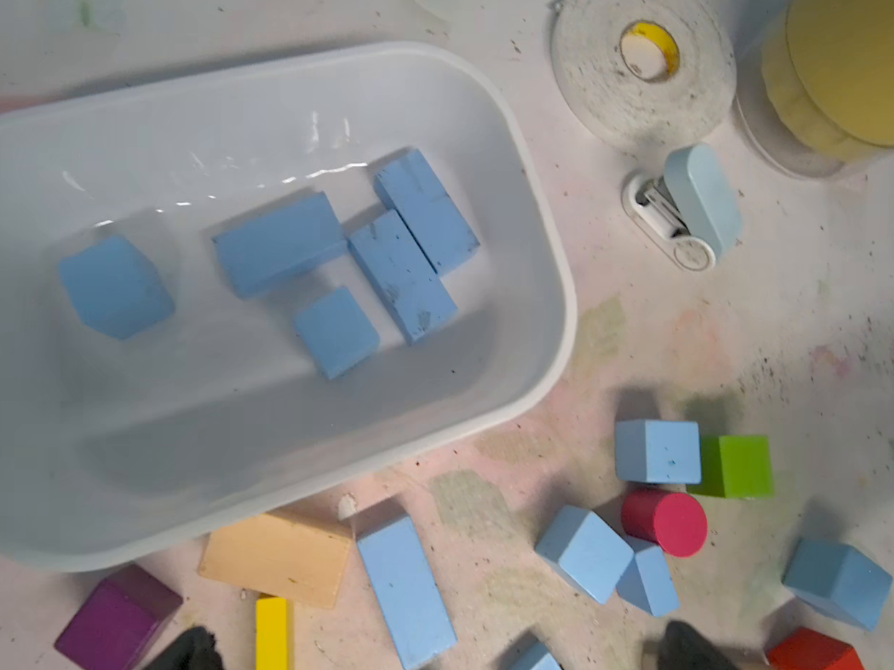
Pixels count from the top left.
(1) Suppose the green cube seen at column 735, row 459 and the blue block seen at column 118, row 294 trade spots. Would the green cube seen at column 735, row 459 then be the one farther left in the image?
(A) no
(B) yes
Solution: B
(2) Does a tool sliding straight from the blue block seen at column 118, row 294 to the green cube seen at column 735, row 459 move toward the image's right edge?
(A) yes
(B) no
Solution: A
